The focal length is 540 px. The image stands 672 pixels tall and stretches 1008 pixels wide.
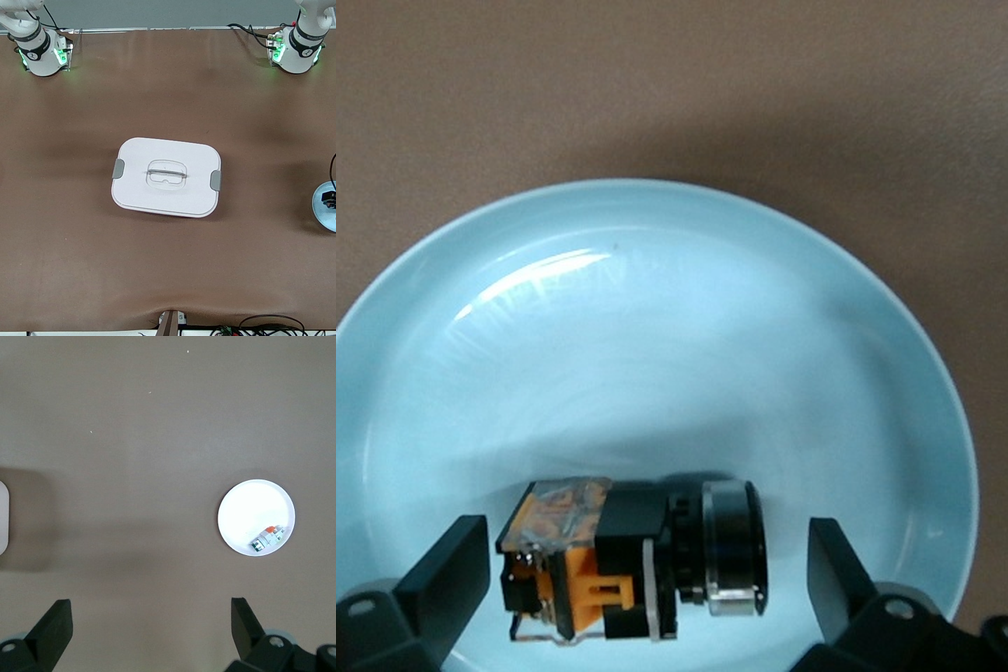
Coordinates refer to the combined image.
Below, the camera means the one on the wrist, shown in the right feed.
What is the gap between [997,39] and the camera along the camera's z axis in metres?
0.134

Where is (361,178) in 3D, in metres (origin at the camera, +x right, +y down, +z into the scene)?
(-0.085, -0.043, 0.150)

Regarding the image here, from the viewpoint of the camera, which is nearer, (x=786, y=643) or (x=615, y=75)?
(x=615, y=75)

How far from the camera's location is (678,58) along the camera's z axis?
139mm

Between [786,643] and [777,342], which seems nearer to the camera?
[777,342]

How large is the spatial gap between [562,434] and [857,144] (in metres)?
0.113

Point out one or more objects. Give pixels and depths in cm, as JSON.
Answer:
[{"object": "orange switch", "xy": [627, 560], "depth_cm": 13.1}]

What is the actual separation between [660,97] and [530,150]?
0.037 metres

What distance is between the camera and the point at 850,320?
0.139 meters

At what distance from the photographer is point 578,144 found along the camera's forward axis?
145 mm

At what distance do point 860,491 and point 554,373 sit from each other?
0.307 feet

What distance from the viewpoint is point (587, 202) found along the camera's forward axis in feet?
0.437

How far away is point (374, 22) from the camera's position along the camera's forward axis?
141 millimetres

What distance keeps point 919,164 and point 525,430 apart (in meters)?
0.130

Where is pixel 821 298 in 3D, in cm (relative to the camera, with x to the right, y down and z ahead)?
(3.8, -0.9, 13.8)

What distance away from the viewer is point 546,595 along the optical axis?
13.5 cm

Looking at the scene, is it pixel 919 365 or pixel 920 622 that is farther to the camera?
pixel 919 365

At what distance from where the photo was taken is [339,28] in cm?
14.2
